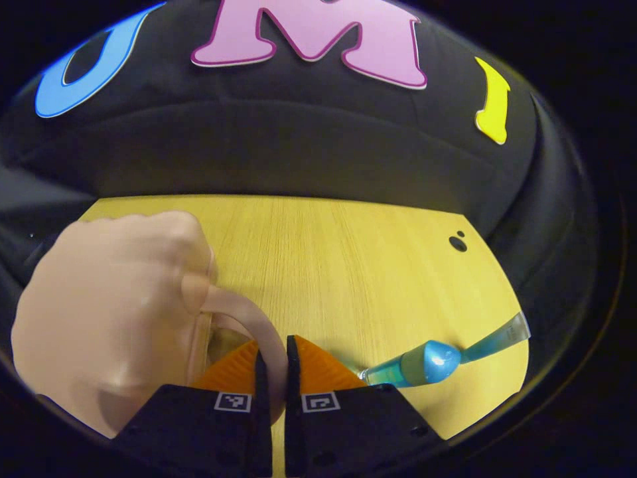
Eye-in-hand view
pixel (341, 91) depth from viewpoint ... 9.9 inches
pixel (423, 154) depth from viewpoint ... 14.3 inches
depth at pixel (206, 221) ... 14.7 inches
